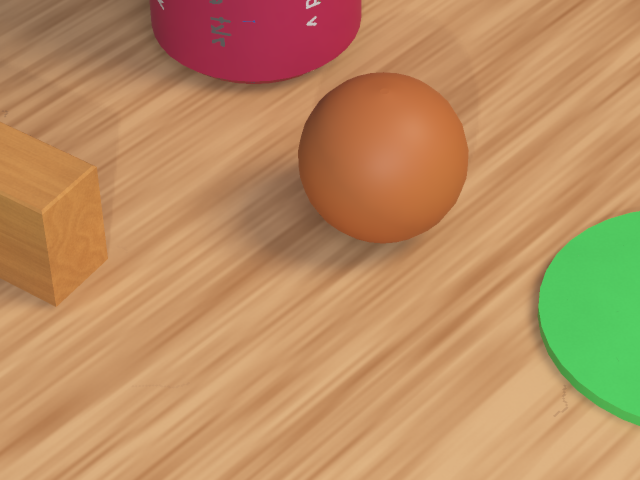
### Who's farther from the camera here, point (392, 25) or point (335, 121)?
point (392, 25)

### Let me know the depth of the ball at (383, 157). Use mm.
564

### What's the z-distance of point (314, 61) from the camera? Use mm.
656

